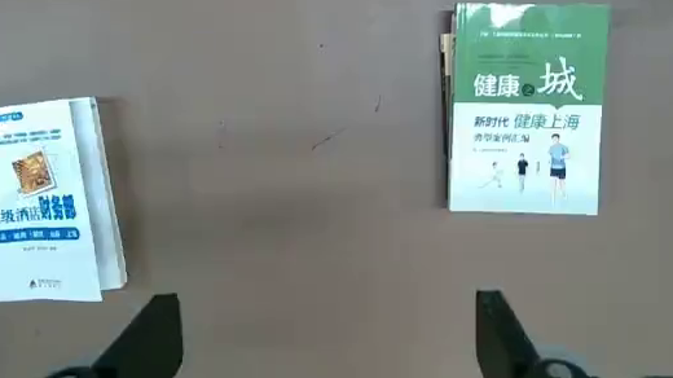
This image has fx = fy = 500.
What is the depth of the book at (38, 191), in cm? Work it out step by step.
True span ~ 23.6 cm
Edge pixels: (23, 104), (57, 299)
Apparent span = sqrt((57 - 23)**2 + (299 - 104)**2) = 198 px
Depth = focal length * true span / apparent span = 500 * 23.6 / 198 = 59.6 cm
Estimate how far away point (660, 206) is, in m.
0.623
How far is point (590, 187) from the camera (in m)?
0.581
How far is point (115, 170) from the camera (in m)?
0.622
